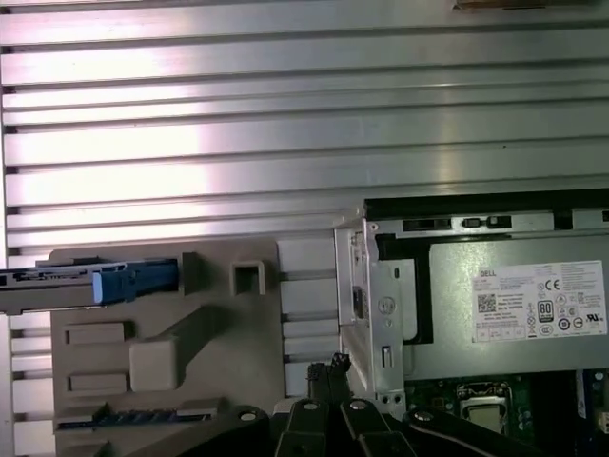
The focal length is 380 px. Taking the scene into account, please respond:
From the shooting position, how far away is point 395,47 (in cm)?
37.5

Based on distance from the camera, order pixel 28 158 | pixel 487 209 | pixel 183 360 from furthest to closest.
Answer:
pixel 28 158
pixel 183 360
pixel 487 209

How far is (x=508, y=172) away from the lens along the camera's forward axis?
375 millimetres

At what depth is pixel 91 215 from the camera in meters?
0.364

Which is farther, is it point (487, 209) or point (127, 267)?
point (127, 267)

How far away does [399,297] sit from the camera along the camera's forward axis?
7.77 inches

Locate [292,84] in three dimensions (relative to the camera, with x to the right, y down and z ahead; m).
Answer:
(-0.010, -0.148, 0.372)

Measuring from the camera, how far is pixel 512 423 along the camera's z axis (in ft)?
1.138

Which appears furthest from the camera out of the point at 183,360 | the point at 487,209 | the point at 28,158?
the point at 28,158

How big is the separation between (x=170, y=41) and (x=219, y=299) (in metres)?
0.258

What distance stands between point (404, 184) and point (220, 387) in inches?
10.37

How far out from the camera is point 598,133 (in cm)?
37.8

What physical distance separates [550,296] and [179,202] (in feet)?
1.018

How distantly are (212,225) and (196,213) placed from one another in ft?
0.063

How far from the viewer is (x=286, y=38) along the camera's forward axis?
37.3 cm

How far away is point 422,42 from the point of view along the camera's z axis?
1.234ft

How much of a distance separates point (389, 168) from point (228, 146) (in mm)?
159

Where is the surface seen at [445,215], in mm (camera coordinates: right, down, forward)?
(77, -10, 202)

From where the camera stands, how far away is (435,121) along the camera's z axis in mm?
375

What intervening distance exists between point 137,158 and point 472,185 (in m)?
0.331

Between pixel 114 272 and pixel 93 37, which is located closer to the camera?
pixel 114 272

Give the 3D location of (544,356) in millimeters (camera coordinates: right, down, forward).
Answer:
(137, 70, 212)

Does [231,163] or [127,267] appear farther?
[231,163]
